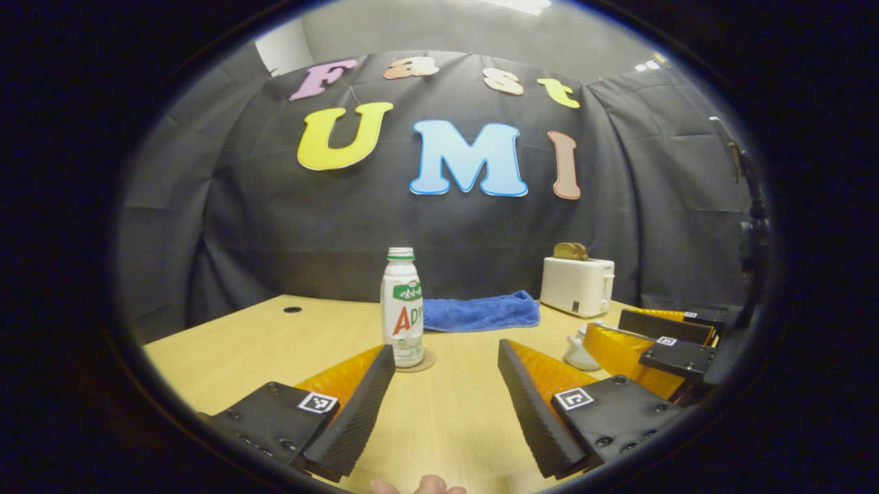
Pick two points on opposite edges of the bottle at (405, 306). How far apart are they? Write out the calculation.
Physical size ~ 5.6 cm
Edge pixels: (381, 308), (422, 306)
Apparent size = sqrt((422 - 381)**2 + (308 - 306)**2) = 41 px
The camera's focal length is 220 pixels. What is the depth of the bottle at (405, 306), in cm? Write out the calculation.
Distance = focal length * physical size / apparent size = 220 * 5.6 / 41 = 30.0 cm
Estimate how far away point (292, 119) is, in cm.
57.7
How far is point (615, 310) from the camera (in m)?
0.422
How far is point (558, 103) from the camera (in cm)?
60.4
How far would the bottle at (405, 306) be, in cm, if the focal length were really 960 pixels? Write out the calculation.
Distance = focal length * physical size / apparent size = 960 * 5.6 / 41 = 131.1 cm
